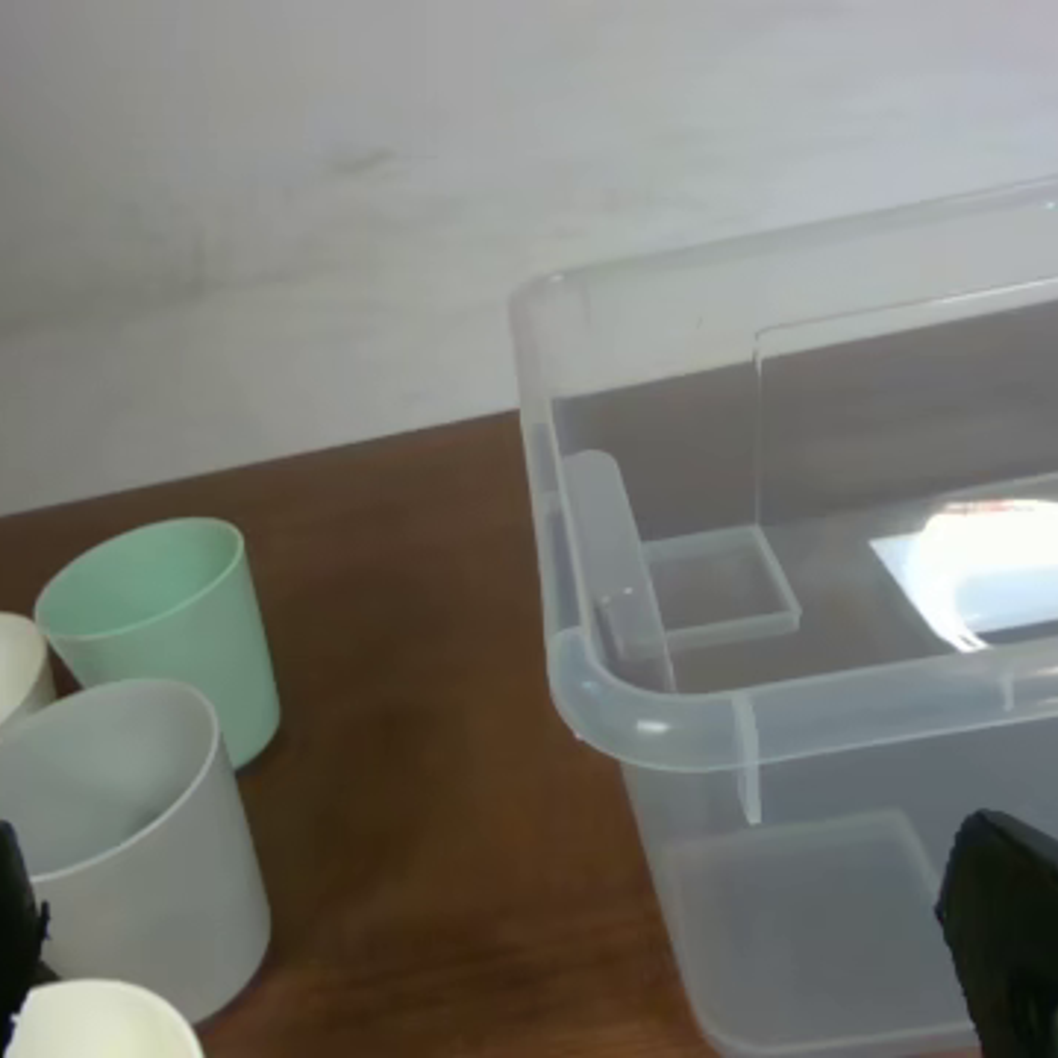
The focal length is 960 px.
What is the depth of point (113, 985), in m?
0.187
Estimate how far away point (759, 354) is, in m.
0.390
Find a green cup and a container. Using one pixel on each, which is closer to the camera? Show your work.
Green cup: pixel (160, 577), depth: about 37.6 cm
Container: pixel (983, 451), depth: about 41.9 cm
Comparison: 37.6 < 41.9
Closer: green cup
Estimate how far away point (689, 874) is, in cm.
19.1
